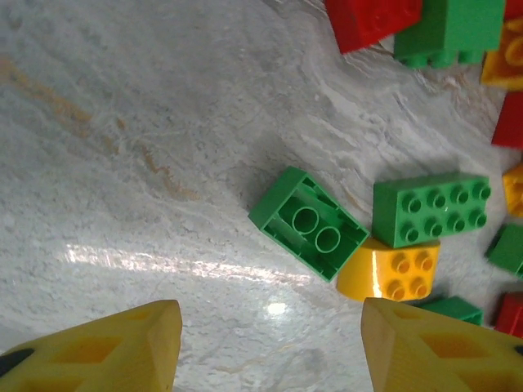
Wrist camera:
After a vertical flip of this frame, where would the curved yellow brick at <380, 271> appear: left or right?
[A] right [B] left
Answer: A
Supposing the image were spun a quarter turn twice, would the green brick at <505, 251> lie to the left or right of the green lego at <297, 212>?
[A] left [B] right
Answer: A
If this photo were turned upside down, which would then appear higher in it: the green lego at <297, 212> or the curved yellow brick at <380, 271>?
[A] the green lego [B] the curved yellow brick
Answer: B
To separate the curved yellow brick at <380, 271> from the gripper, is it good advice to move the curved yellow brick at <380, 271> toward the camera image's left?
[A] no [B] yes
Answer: A
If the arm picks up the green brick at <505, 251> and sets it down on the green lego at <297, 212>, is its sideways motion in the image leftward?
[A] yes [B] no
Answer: A
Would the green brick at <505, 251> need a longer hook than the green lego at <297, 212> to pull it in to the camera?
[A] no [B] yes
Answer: B
